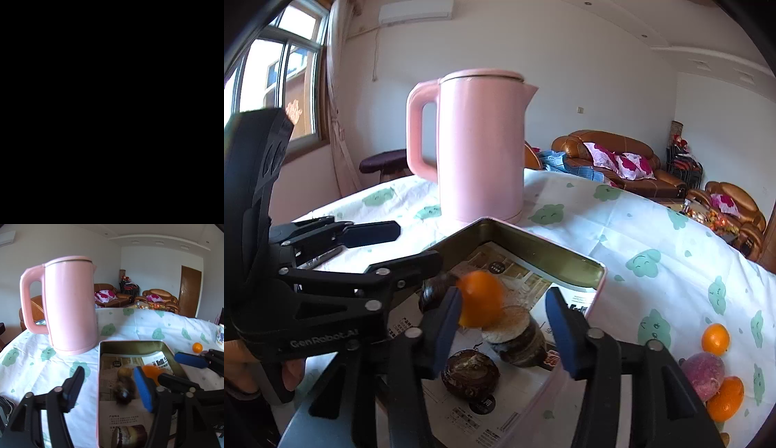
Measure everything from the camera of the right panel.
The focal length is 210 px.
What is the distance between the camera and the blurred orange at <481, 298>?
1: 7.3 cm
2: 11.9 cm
2: 11.9 cm
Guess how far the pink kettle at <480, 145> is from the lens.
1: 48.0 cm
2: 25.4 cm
2: 25.4 cm
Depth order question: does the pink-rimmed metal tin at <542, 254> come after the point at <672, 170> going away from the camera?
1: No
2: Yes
1: No
